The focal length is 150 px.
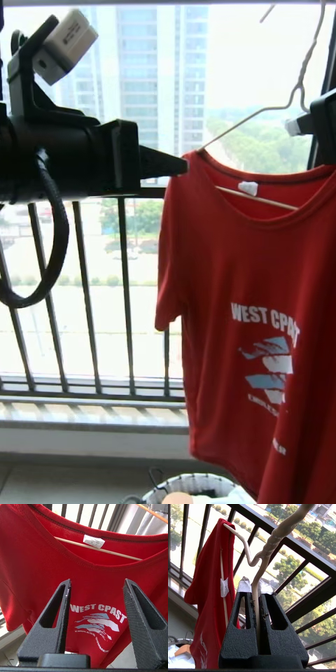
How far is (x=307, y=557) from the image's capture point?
1.726 feet

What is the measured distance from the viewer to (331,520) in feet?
1.52

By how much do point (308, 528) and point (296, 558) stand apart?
0.360ft

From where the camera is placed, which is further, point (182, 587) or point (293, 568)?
point (182, 587)

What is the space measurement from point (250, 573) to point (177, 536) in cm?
46.1

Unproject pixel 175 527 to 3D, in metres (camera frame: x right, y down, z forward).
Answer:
(-0.399, -0.319, 0.781)

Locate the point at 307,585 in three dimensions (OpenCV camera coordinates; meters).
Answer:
(0.214, -0.011, 0.612)

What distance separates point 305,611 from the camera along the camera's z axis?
675 millimetres

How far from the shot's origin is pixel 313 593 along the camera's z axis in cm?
60.9

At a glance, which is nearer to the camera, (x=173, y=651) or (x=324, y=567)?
(x=324, y=567)

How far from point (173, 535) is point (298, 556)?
0.68 m

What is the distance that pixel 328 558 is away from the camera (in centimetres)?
52.8

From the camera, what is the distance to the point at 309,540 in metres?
0.52

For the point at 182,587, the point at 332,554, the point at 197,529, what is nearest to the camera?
the point at 332,554

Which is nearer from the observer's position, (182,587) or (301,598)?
(301,598)

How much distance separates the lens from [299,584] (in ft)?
2.03

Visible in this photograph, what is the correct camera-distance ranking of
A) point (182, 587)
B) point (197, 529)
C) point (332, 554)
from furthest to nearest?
point (182, 587) > point (197, 529) > point (332, 554)

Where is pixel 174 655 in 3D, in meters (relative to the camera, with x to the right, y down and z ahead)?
(-0.397, 0.347, 0.759)

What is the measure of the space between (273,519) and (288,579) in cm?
23.5

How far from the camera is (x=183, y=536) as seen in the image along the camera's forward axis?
0.76m

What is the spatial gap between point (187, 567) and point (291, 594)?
63.6 cm

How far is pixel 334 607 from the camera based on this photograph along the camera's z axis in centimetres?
60.5

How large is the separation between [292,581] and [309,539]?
17.7 centimetres
